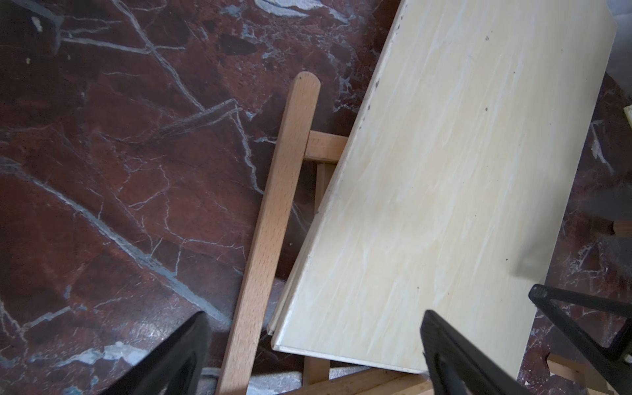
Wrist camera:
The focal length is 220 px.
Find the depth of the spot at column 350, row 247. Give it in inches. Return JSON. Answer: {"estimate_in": 6.1}
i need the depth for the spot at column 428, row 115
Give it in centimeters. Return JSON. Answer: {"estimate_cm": 17.4}
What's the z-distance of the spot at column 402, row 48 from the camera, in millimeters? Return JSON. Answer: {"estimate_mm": 163}
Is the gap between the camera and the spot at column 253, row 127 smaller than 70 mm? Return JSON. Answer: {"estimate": false}
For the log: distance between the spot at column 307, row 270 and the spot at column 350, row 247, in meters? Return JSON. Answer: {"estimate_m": 0.034}
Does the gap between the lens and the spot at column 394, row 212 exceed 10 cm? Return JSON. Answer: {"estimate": true}
